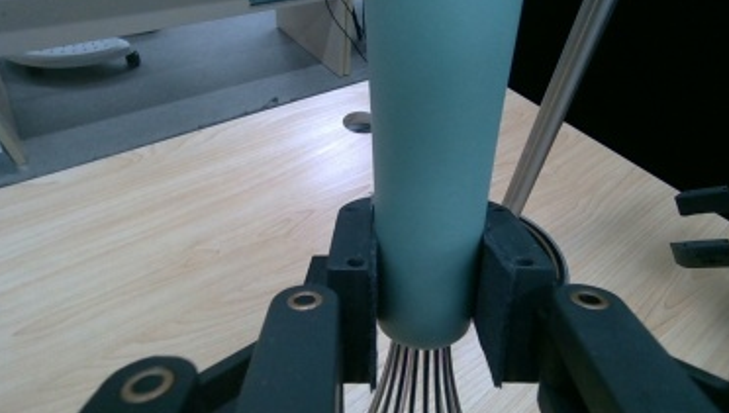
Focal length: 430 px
Tell me the distance from the camera to the spot at pixel 98,231. Report lengths in millimeters. Tell me briefly.
It's 396 mm away.

distance camera the spot at pixel 649,294
Report lengths in millimeters. Tell me briefly.
The depth is 386 mm.

I'm trying to figure out if the spot at pixel 98,61 or the spot at pixel 369,251 is closer to the camera. Which? Tell me briefly.
That would be the spot at pixel 369,251.

I'm wondering how far the spot at pixel 524,374 is from the spot at pixel 98,231. Report lengths in millimeters. Tell me briefly.
Roughly 418 mm.

Is the spot at pixel 671,257 less than 1000 mm away from where the picture was taken? (Y/N)
Y

What is the true 3D distance from the spot at pixel 369,251 to the spot at pixel 98,61, in millimeters? Tell me briefly.
Approximately 1873 mm.

what is distance between the spot at pixel 649,294 and the spot at pixel 520,314
Report lengths in millimeters. Tell me briefly.
I get 396 mm.

